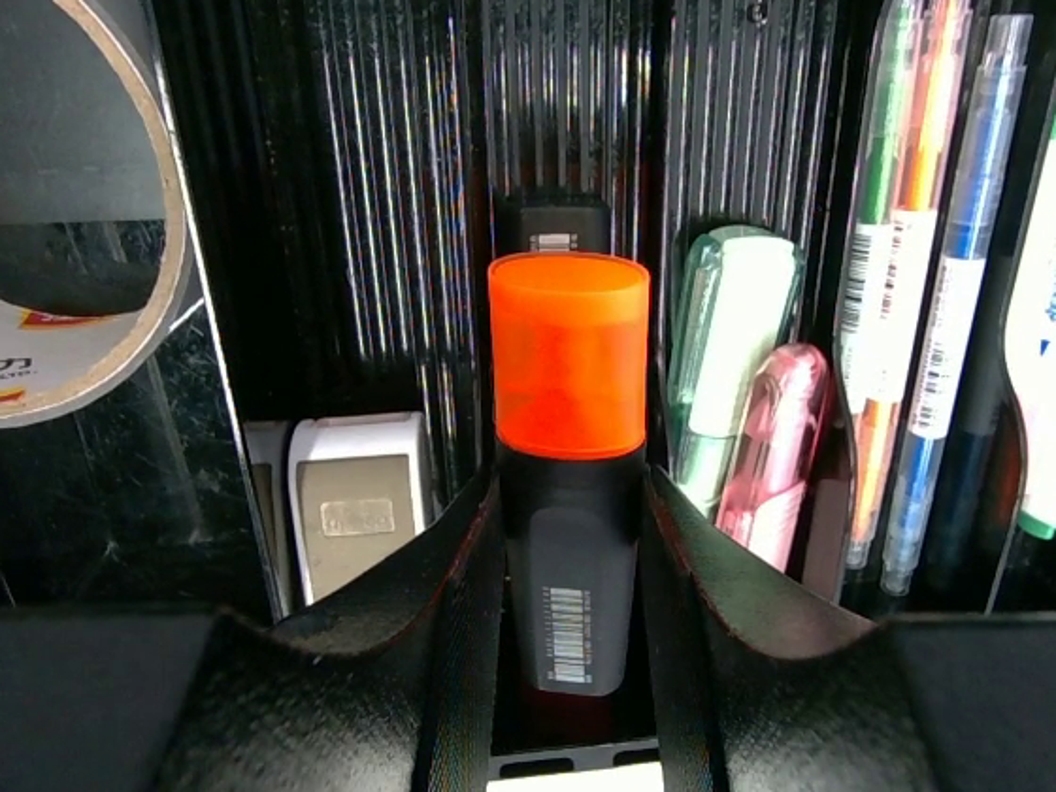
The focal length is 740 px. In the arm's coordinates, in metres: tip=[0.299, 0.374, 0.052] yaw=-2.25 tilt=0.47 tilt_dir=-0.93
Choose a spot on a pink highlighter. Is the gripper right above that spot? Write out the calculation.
Pink highlighter: pixel (768, 472)
Going straight down, the gripper lands at: (573, 459)
Gap right in the picture ≈ 0.049 m
Gap up in the picture ≈ -0.018 m
Picture right, in the arm's axes = (cos(yaw), sin(yaw)) = (cos(-2.25), sin(-2.25)) = (-0.628, -0.778)
Picture up, in the arm's axes = (-sin(yaw), cos(yaw)) = (0.778, -0.628)
Move = gap right × picture right + gap up × picture up = 0.049 × (-0.628, -0.778) + (-0.018) × (0.778, -0.628) = (-0.045, -0.027) m
Target = tip + move = (0.299, 0.374) + (-0.045, -0.027) = (0.254, 0.347) m
Distance to move = √((-0.045)² + (-0.027)²) = 0.052 m
Lined up (within 0.02 m)? 0.052 ≥ 0.02, so no
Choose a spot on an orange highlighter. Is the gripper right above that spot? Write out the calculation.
Orange highlighter: pixel (568, 312)
Going straight down, the gripper lands at: (573, 459)
Gap right in the picture ≈ -0.003 m
Gap up in the picture ≈ 0.039 m
Picture right, in the arm's axes = (cos(yaw), sin(yaw)) = (cos(-2.25), sin(-2.25)) = (-0.628, -0.778)
Picture up, in the arm's axes = (-sin(yaw), cos(yaw)) = (0.778, -0.628)
Move = gap right × picture right + gap up × picture up = -0.003 × (-0.628, -0.778) + 0.039 × (0.778, -0.628) = (0.032, -0.022) m
Target = tip + move = (0.299, 0.374) + (0.032, -0.022) = (0.331, 0.352) m
Distance to move = √(0.032² + (-0.022)²) = 0.039 m
Lined up (within 0.02 m)? 0.039 ≥ 0.02, so no
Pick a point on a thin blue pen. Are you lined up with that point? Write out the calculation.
Thin blue pen: pixel (1000, 76)
Going straight down, the gripper lands at: (573, 459)
Gap right in the picture ≈ 0.098 m
Gap up in the picture ≈ 0.070 m
Picture right, in the arm's axes = (cos(yaw), sin(yaw)) = (cos(-2.25), sin(-2.25)) = (-0.628, -0.778)
Picture up, in the arm's axes = (-sin(yaw), cos(yaw)) = (0.778, -0.628)
Move = gap right × picture right + gap up × picture up = 0.098 × (-0.628, -0.778) + 0.070 × (0.778, -0.628) = (-0.007, -0.120) m
Target = tip + move = (0.299, 0.374) + (-0.007, -0.120) = (0.292, 0.254) m
Distance to move = √((-0.007)² + (-0.120)²) = 0.120 m
Lined up (within 0.02 m)? 0.120 ≥ 0.02, so no
